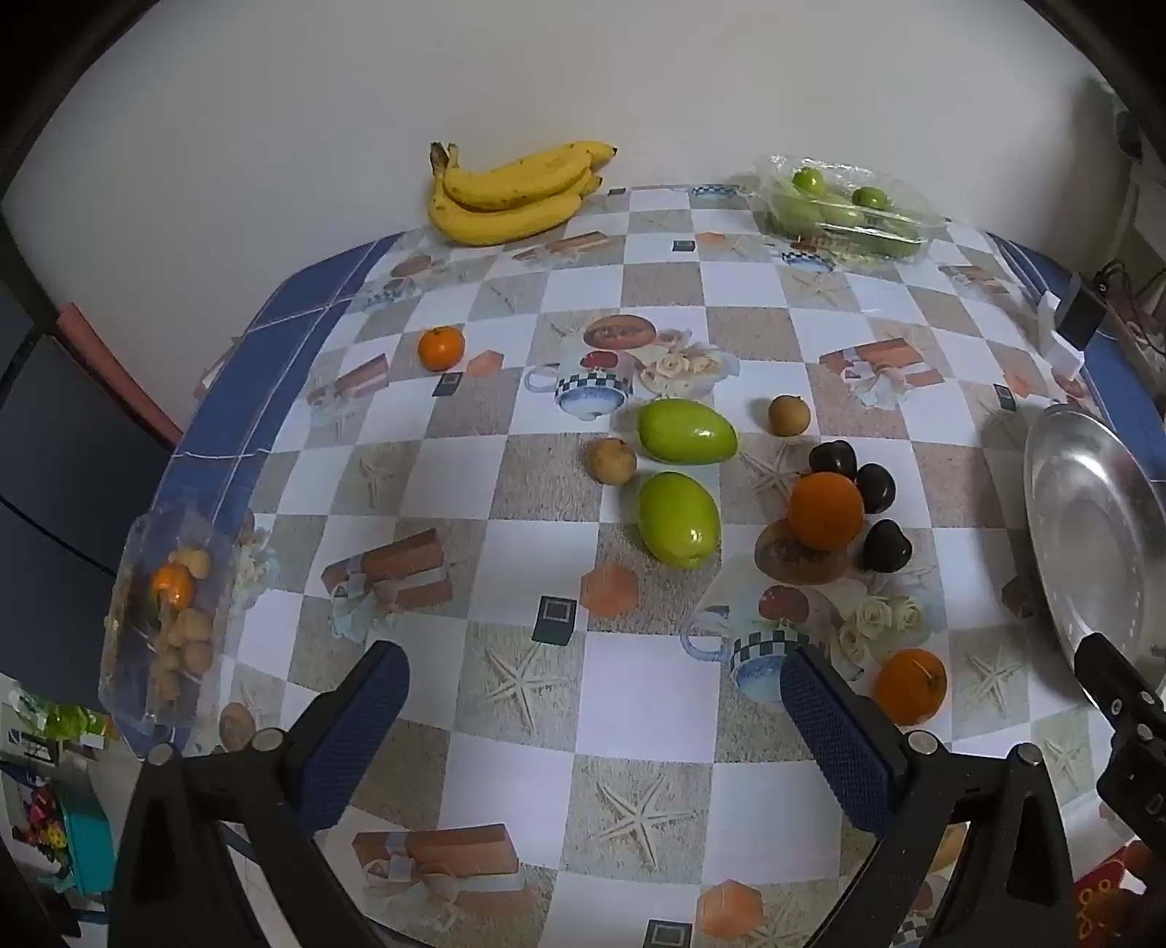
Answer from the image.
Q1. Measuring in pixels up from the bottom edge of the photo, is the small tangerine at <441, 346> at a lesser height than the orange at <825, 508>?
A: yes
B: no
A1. B

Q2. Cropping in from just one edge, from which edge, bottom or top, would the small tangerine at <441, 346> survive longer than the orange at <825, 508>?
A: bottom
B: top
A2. A

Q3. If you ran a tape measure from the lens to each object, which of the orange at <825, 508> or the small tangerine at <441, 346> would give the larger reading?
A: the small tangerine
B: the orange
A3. A

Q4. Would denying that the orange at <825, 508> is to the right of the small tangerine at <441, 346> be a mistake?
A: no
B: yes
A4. B

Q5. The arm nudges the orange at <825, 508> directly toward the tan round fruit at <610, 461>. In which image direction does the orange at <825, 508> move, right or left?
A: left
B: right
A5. A

